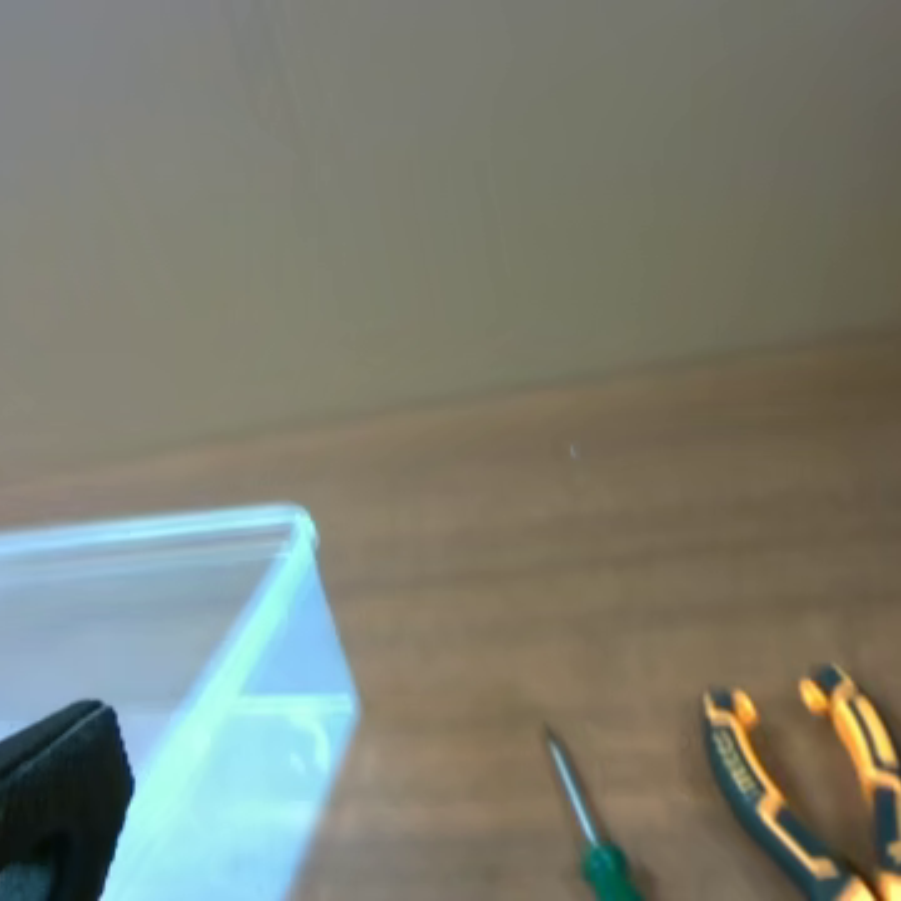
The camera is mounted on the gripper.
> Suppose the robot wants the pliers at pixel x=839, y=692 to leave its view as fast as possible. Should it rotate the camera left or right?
Left.
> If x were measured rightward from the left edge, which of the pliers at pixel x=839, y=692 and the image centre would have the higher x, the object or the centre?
The object.
